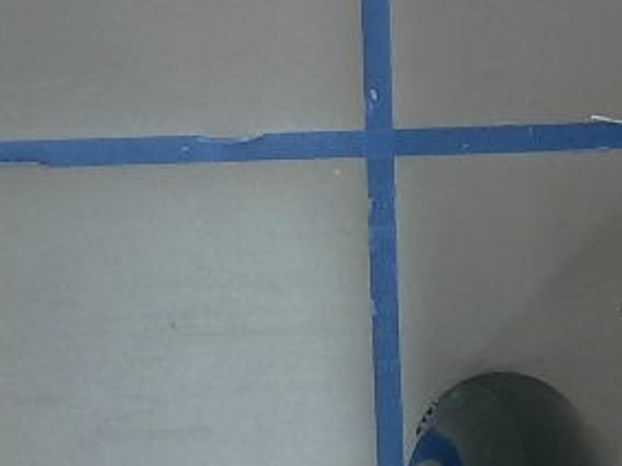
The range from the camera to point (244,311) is 38.0 cm.
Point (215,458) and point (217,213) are 9.3 cm apart.
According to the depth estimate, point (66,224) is 38.7 cm from the camera.
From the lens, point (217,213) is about 37.8 cm away.
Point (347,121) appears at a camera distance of 36.8 cm.
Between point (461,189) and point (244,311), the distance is 9.2 cm.
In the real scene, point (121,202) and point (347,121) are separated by 8.8 cm, point to point.
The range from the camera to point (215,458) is 38.8 cm.
